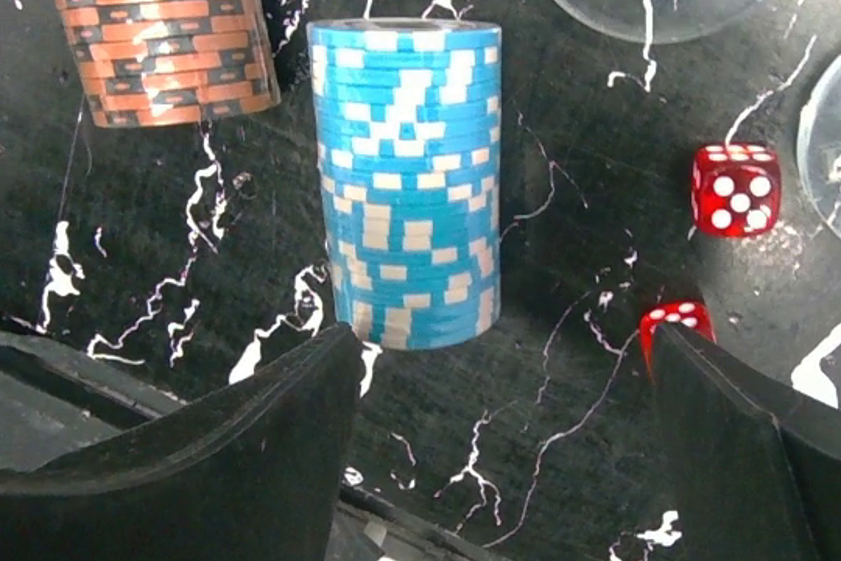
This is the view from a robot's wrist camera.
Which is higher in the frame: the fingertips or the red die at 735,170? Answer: the red die at 735,170
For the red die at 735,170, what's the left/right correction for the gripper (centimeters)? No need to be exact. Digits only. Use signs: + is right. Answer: 5
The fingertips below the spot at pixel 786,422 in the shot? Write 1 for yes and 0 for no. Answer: 0
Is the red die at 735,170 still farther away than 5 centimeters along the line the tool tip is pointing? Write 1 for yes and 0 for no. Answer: 0
